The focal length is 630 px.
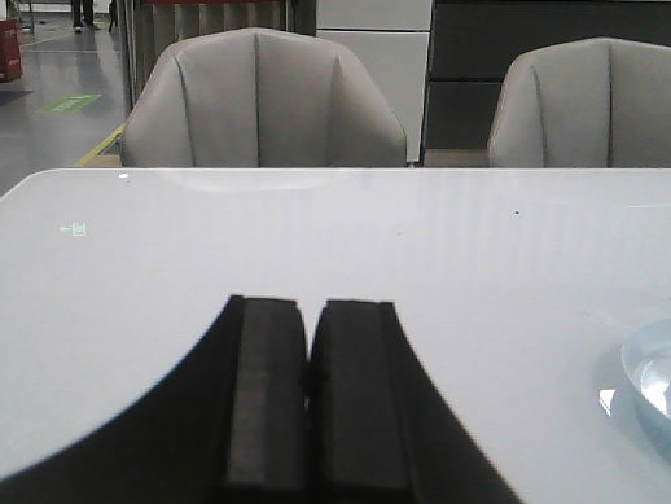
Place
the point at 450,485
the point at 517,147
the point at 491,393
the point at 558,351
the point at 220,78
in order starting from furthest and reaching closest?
the point at 220,78
the point at 517,147
the point at 558,351
the point at 491,393
the point at 450,485

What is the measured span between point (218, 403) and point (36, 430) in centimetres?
36.6

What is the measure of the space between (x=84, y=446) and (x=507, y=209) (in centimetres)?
74.4

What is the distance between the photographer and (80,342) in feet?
1.593

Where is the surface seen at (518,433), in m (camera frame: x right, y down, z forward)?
(0.113, 0.111, 0.408)

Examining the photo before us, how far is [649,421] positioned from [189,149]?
87.9cm

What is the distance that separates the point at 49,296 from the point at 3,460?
0.673 ft

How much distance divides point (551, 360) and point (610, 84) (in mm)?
792

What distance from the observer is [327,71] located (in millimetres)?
1142

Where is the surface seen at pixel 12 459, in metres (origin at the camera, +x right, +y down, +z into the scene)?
(-0.187, 0.119, 0.374)

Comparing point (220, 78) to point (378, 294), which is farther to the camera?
point (220, 78)

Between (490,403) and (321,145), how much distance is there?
0.788 m

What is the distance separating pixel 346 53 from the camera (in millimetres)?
1164

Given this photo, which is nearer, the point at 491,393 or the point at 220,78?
the point at 491,393

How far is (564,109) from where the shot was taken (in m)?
1.084

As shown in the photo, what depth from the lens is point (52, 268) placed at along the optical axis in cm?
60.0

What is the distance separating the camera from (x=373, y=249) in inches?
25.89

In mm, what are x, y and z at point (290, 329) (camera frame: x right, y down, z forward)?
(-7, 13, 105)

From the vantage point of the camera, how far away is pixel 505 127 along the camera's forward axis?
40.59 inches

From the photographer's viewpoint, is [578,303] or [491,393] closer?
[491,393]

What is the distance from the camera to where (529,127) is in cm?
105.6

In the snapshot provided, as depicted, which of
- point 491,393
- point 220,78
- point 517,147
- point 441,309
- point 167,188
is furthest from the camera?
point 220,78

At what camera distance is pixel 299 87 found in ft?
3.754
